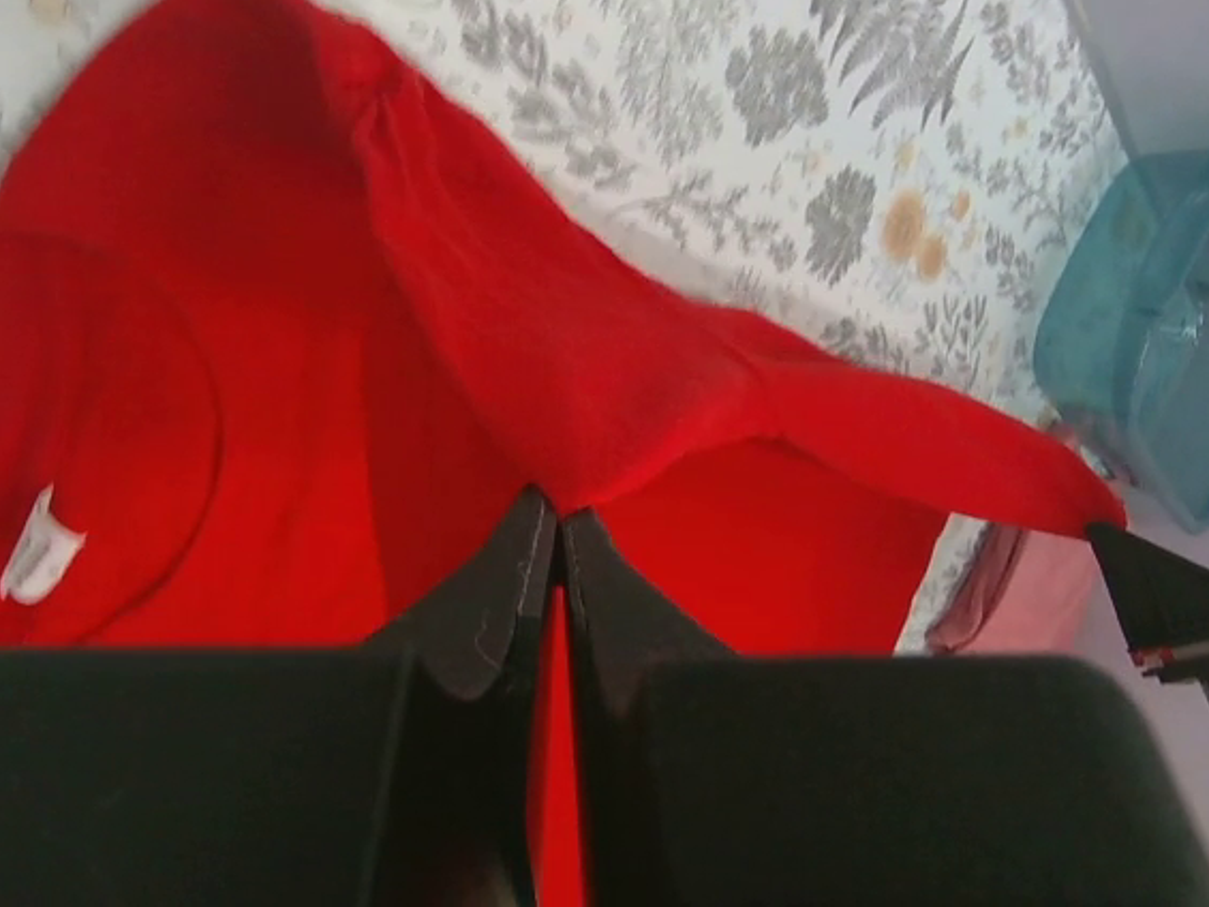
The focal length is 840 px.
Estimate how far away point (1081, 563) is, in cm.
73.7
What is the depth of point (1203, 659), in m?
0.458
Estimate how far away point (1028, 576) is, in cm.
67.5
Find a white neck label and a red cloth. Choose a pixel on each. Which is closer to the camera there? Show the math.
White neck label: pixel (43, 555), depth ≈ 24.3 cm
Red cloth: pixel (300, 328), depth ≈ 29.0 cm
Compare the depths: 24.3 < 29.0
Answer: white neck label
